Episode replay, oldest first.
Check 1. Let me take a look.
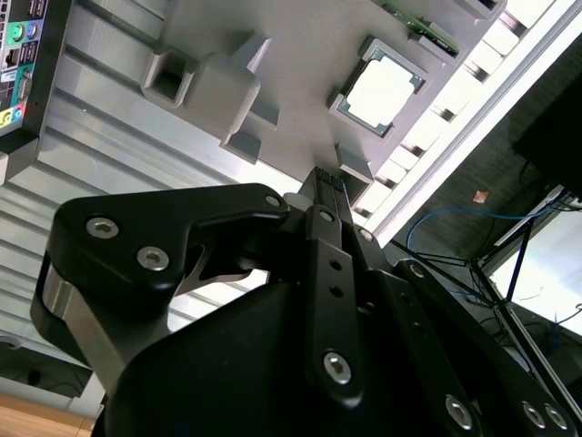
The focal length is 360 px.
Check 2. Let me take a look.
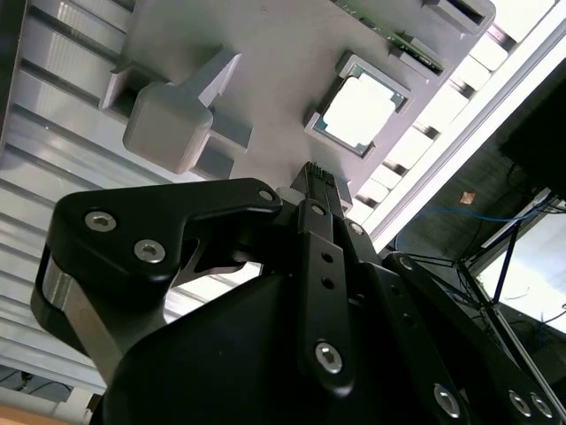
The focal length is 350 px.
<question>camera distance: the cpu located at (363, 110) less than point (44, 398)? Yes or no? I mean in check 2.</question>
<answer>yes</answer>
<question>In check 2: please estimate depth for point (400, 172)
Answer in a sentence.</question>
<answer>Its depth is about 12.2 in.</answer>
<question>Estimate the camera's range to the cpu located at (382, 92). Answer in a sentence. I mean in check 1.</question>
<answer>The cpu located at (382, 92) sits about 11.2 in away.</answer>
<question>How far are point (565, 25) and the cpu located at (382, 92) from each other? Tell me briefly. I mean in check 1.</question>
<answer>5.9 in or so.</answer>
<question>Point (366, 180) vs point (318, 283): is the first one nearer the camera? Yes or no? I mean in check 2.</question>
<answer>no</answer>
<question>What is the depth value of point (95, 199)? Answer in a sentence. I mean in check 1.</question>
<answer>It's roughly 3.3 in from the lens.</answer>
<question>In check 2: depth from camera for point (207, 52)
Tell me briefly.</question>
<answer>Close to 9.9 in.</answer>
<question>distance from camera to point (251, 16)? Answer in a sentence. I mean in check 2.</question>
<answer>It's 9.4 in away.</answer>
